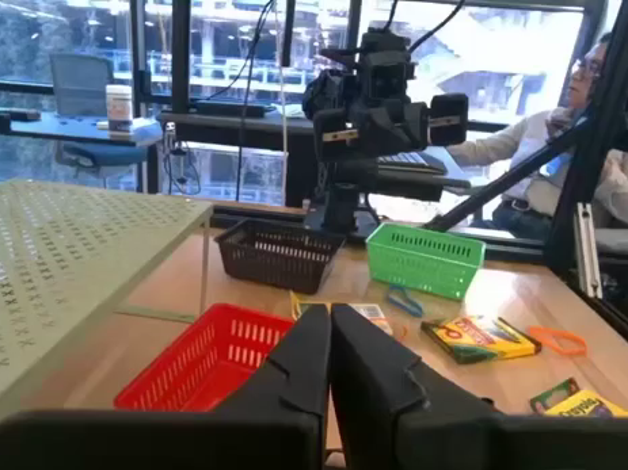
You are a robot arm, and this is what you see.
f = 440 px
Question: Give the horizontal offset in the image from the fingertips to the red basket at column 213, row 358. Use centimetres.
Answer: Best guess: 7.6 centimetres to the left.

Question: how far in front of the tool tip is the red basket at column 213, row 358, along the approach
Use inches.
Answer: 9.7 inches forward.

